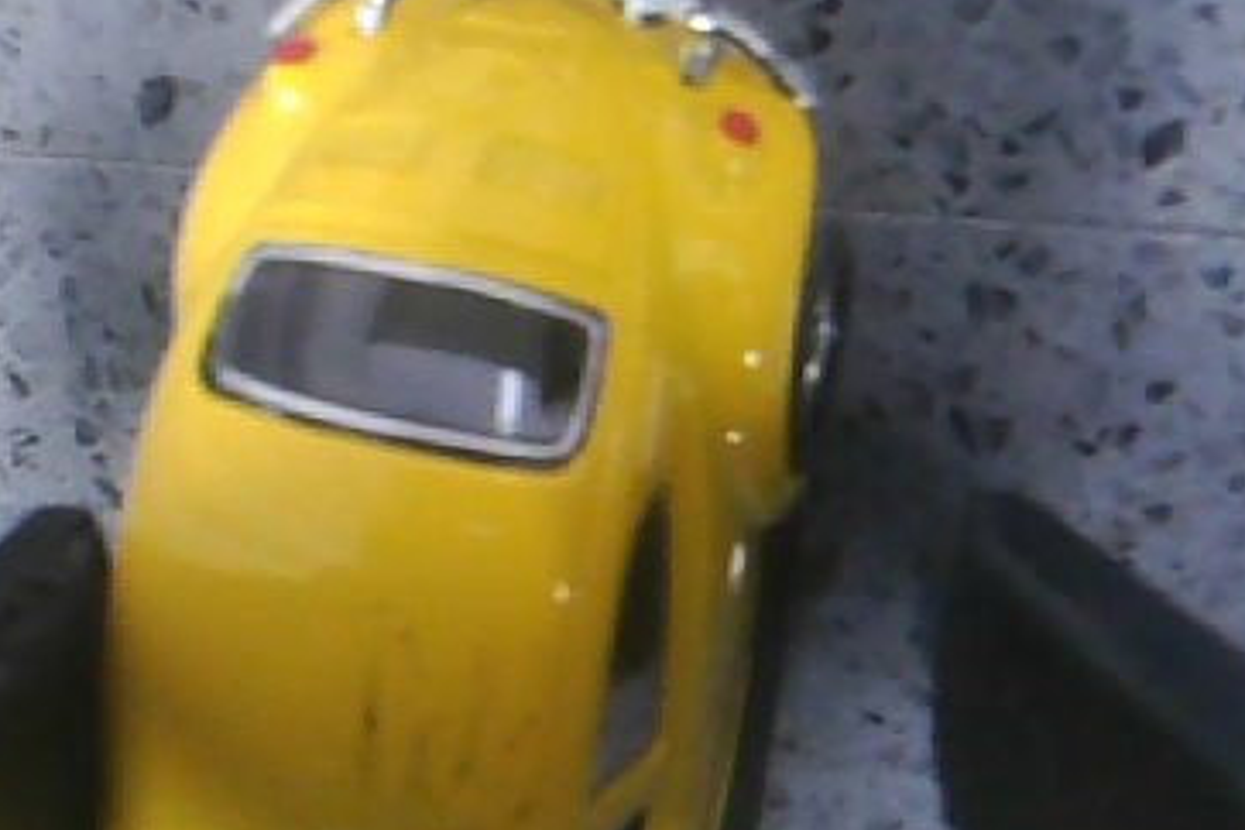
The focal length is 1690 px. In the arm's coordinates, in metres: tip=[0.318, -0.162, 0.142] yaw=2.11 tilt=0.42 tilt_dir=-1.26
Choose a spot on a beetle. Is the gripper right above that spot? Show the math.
Beetle: pixel (451, 605)
Going straight down, the gripper lands at: (511, 707)
Error right in the image ≈ 0.001 m
Error up in the image ≈ 0.016 m
Image right, in the arm's axes = (cos(yaw), sin(yaw)) = (cos(2.11), sin(2.11)) = (-0.513, 0.858)
Image up, in the arm's axes = (-sin(yaw), cos(yaw)) = (-0.858, -0.513)
Move = error right × image right + error up × image up = 0.001 × (-0.513, 0.858) + 0.016 × (-0.858, -0.513) = (-0.014, -0.007) m
Target = tip + move = (0.318, -0.162) + (-0.014, -0.007) = (0.304, -0.169) m
Distance to move = √((-0.014)² + (-0.007)²) = 0.016 m
Lined up (within 0.02 m)? 0.016 < 0.02, so yes
